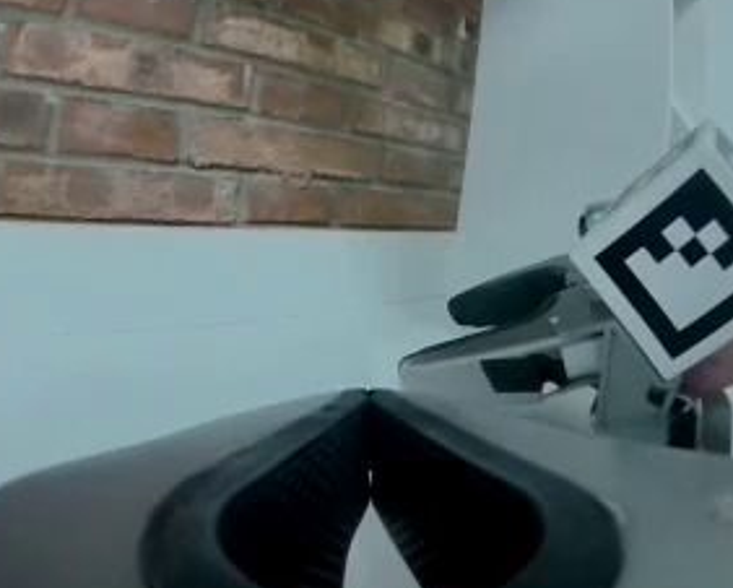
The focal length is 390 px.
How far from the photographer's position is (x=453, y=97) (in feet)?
1.74

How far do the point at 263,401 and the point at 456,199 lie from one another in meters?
0.41

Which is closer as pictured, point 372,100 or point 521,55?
point 521,55

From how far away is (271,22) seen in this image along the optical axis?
1.114 ft

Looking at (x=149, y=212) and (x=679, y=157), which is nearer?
(x=679, y=157)

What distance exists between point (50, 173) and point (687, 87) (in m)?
0.79

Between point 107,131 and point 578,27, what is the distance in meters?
0.47

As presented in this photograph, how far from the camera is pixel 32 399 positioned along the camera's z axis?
10.11 inches

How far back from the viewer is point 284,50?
14.19 inches

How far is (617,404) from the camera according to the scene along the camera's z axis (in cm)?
15.2

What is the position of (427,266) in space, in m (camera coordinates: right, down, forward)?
(0.074, -0.032, 0.472)

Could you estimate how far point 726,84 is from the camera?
0.38m

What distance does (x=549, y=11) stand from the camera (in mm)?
327

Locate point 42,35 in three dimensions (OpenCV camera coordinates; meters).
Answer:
(-0.281, -0.202, 0.229)

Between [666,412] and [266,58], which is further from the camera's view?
[266,58]

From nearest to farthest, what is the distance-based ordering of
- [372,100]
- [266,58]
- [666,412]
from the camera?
[666,412], [266,58], [372,100]

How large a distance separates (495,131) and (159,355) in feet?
1.36

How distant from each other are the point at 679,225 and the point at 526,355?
90 millimetres

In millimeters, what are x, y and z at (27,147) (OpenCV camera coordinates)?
(-293, -109, 258)

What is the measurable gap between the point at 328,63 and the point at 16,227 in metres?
0.35

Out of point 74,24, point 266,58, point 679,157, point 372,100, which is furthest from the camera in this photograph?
point 372,100

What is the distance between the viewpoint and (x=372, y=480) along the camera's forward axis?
113 mm

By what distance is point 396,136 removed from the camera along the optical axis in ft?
1.61
